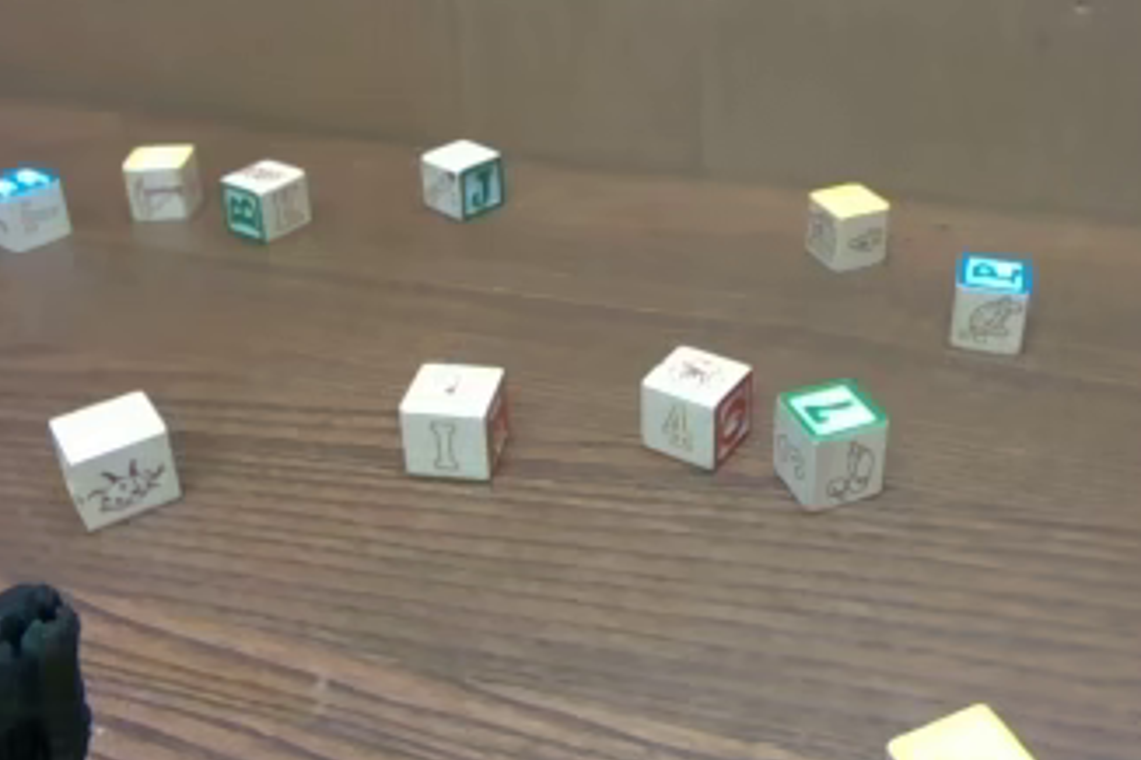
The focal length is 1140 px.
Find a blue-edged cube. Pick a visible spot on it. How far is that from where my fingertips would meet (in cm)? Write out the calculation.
Where the fingertips would meet: pixel (676, 651), depth ≈ 9.5 cm
Blue-edged cube: pixel (988, 274), depth ≈ 48.0 cm
Forward = object depth − fingertip depth = 48.0 − 9.5 = 38.5 cm
Right of the fingertips ≈ 13.1 cm
Down from the fingertips ≈ -1.7 cm
Distance = √(forward² + right² + down²) = √(38.5² + 13.1² + (-1.7)²) = 40.7 cm
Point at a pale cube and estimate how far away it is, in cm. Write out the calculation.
Pixel: (110, 436)
Edge pixels: (98, 403), (134, 513)
Size in pixels = √((134 − 98)² + (513 − 403)²) = 116 px
True size ≈ 3.9 cm
Depth = focal length × true size ÷ size in pixels = 1140 × 3.9 ÷ 116 = 38.3 cm
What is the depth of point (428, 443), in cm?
39.7
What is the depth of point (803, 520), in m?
0.386
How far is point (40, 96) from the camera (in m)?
0.800
